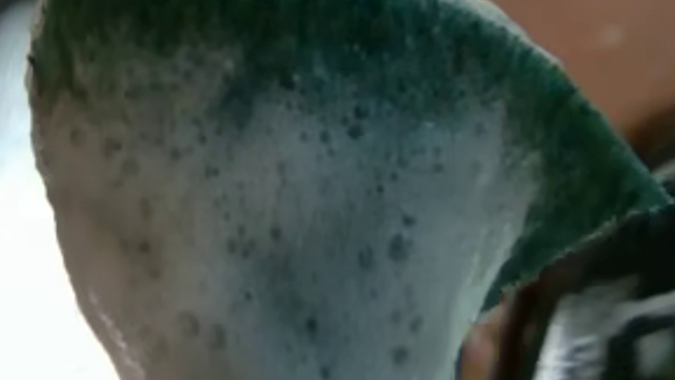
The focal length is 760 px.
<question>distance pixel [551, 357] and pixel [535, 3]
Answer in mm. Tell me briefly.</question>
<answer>As the crow flies, pixel [551, 357] to pixel [535, 3] is 160 mm.</answer>
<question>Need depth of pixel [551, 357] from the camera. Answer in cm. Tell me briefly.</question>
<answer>Pixel [551, 357] is at a depth of 33.1 cm.</answer>
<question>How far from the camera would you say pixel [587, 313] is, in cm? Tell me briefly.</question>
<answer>Pixel [587, 313] lies at roughly 34.1 cm from the camera.</answer>
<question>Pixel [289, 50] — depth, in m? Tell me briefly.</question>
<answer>Looking through the camera, pixel [289, 50] is about 0.077 m away.</answer>
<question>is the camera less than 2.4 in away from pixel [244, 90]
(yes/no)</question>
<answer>no</answer>
